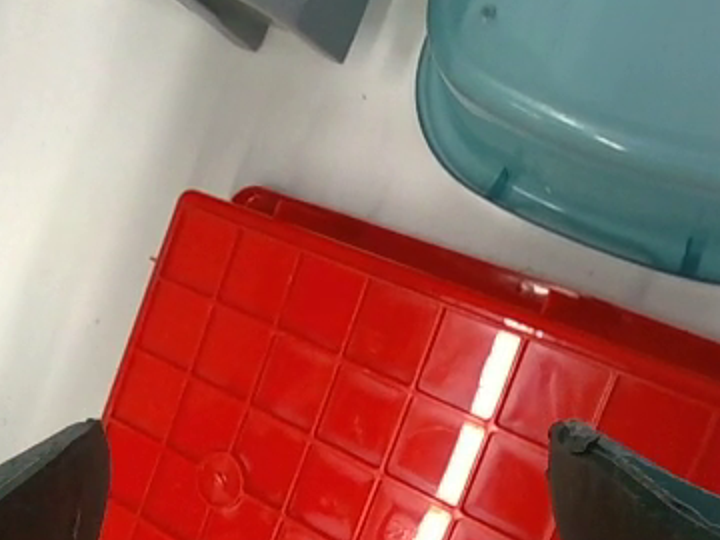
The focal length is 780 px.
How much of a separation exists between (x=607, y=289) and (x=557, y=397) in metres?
0.10

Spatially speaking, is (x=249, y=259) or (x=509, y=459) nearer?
(x=509, y=459)

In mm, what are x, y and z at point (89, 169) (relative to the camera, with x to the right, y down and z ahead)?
(-187, -69, 541)

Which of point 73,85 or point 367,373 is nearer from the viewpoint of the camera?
point 367,373

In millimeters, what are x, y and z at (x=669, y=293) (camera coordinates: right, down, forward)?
(151, 12, 386)

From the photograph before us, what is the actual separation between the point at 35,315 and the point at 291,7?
0.29 metres

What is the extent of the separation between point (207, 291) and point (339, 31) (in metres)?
0.15

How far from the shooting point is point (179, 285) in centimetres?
40.7

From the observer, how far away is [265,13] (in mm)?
386

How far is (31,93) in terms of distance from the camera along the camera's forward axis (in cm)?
57.2

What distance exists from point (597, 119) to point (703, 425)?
0.13 metres

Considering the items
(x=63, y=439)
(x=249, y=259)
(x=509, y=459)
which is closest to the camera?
(x=63, y=439)

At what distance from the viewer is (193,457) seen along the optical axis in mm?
386

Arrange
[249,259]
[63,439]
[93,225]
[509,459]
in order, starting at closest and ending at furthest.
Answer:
[63,439]
[509,459]
[249,259]
[93,225]

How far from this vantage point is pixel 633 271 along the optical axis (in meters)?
0.39

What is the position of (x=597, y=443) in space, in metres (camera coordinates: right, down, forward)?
(0.039, 0.029, 0.128)

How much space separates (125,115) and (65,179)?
0.06m

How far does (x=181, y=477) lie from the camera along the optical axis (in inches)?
15.27

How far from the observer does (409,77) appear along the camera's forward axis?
45.8 cm

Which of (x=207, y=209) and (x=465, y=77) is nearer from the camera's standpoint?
(x=465, y=77)

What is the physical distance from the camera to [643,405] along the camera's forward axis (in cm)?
30.1

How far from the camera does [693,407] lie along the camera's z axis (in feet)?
0.96

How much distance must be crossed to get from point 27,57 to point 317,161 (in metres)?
0.26
